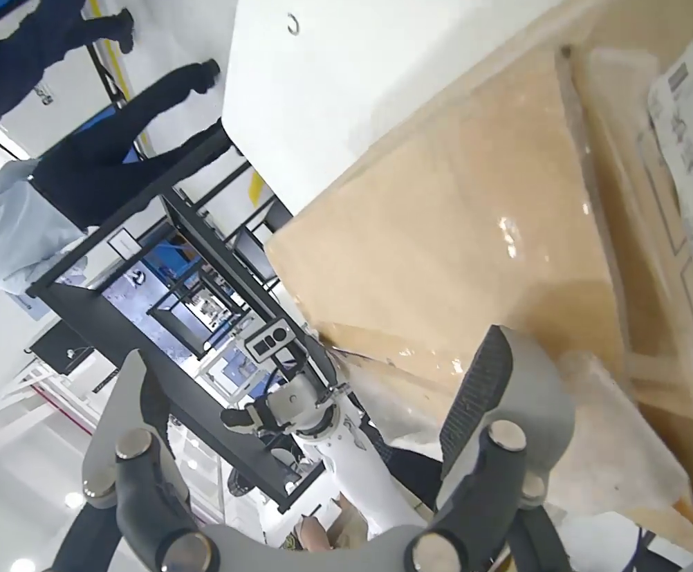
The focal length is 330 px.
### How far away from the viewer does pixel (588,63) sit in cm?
approx. 6.9 centimeters

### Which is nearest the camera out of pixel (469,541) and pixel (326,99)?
pixel (469,541)

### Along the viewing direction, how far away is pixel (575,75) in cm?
approx. 7.0 centimeters

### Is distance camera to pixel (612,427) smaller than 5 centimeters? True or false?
false

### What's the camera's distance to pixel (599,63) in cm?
approx. 7.0 centimeters

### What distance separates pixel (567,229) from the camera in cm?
approx. 8.3 centimeters

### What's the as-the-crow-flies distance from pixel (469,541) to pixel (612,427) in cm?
approx. 6.6 centimeters

